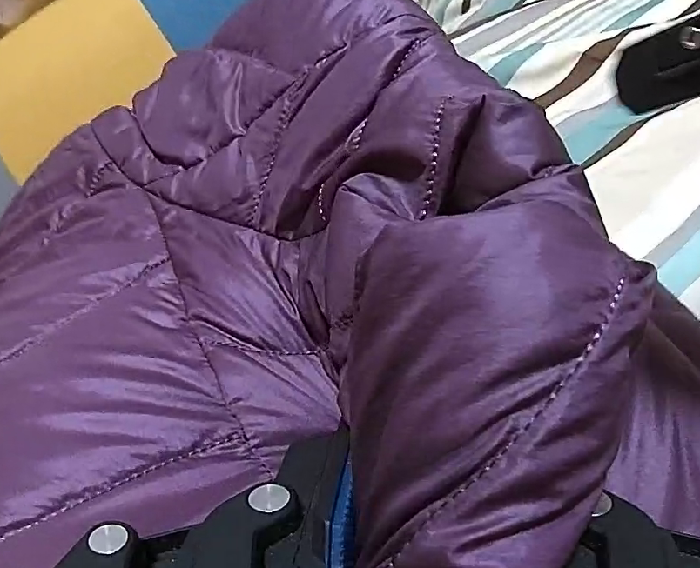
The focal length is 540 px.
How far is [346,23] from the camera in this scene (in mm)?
160

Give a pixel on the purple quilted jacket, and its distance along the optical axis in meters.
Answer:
(279, 280), 0.153 meters

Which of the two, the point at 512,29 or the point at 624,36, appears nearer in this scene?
the point at 624,36

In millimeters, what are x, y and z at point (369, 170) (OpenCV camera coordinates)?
(5, -29, 134)

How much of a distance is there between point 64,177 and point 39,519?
0.140 m

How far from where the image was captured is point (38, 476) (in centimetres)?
13.4

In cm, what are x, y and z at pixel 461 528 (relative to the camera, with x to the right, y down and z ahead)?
(1.4, 3.4, 6.7)

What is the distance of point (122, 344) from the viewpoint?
15.1cm

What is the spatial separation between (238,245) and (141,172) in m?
0.057

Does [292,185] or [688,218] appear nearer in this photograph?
[292,185]

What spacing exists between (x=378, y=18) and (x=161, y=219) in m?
0.097

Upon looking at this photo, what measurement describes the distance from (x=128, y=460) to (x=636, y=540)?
119 mm

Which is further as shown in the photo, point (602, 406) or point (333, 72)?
point (333, 72)

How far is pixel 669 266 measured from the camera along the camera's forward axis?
0.559 feet

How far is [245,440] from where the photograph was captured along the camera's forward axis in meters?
0.128

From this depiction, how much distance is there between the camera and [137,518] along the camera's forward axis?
0.115m

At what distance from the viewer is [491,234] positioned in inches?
3.51

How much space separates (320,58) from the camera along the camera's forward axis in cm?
15.8
